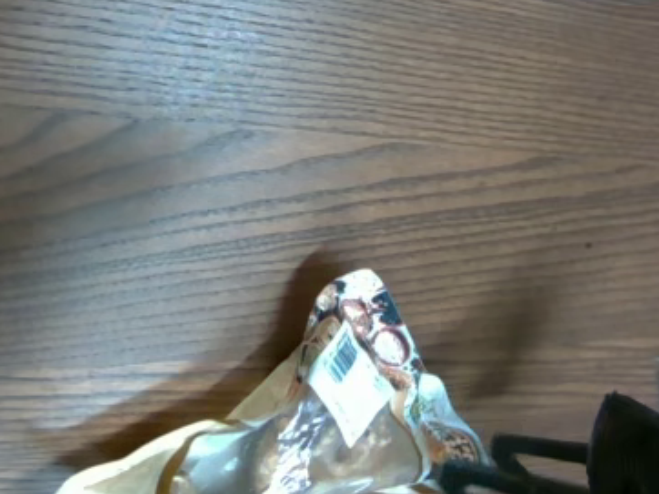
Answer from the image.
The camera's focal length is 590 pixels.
Input: Tell me the actual length of the white label located at (352, 389). Reply in plain English.
Output: At its longest, the white label located at (352, 389) measures roughly 4.2 cm.
Input: The white label located at (352, 389) width? Reply in plain English.
Output: Side to side, the width of the white label located at (352, 389) is about 3.0 cm.
